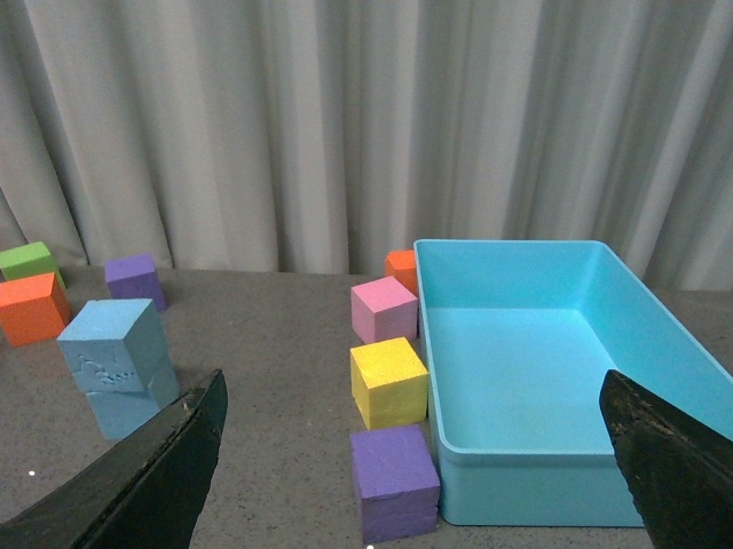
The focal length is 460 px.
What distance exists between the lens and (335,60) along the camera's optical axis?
57.7 cm

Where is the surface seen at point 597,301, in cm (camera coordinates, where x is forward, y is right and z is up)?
(57.1, 28.9, -2.7)

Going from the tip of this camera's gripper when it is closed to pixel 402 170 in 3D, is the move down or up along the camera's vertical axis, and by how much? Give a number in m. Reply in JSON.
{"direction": "up", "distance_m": 0.177}

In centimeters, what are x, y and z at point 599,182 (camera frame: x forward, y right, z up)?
(63.1, 32.3, 13.6)

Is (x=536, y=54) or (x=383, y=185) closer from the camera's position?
(x=536, y=54)

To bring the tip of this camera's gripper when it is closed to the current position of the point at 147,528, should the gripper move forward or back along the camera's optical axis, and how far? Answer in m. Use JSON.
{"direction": "back", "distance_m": 0.030}

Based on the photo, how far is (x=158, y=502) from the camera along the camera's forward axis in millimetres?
73

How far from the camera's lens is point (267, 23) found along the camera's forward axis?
57.6 cm

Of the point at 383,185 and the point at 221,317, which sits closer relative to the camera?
the point at 221,317

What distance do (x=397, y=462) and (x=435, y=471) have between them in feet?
0.094

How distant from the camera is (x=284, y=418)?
0.457m

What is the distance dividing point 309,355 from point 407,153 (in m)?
0.304

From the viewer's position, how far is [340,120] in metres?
0.616

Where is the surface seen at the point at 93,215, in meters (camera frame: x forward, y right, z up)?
(0.685, -0.415, 0.098)

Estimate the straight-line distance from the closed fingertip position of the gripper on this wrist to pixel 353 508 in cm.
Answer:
32.0

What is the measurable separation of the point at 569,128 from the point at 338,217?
350 millimetres

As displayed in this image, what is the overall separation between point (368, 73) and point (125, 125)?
0.334 metres

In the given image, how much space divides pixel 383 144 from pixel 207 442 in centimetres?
60.8

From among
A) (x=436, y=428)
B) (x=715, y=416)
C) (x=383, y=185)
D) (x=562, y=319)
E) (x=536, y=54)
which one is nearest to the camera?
(x=436, y=428)

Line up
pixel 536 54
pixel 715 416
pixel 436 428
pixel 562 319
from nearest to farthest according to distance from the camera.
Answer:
1. pixel 436 428
2. pixel 715 416
3. pixel 536 54
4. pixel 562 319

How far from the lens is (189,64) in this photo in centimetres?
56.3

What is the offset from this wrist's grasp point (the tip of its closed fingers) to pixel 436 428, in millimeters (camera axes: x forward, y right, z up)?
(234, 43, -87)

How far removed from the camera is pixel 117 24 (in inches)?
22.11

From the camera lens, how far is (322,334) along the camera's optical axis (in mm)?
574

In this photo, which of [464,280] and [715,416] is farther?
[464,280]

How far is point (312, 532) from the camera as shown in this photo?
35.6 cm

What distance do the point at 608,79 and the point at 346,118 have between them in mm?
338
